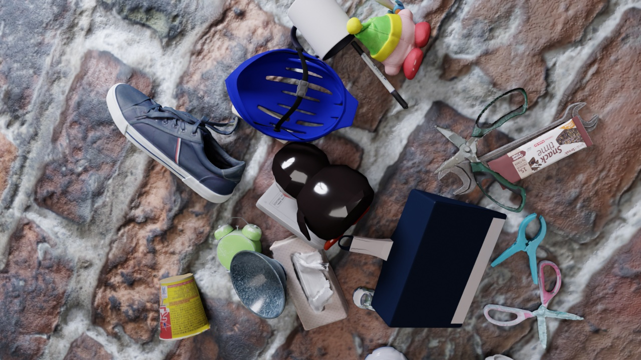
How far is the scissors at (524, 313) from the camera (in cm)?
83.1
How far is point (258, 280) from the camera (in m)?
0.82
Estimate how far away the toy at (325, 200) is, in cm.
79.7
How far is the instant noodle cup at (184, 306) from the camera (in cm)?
92.2
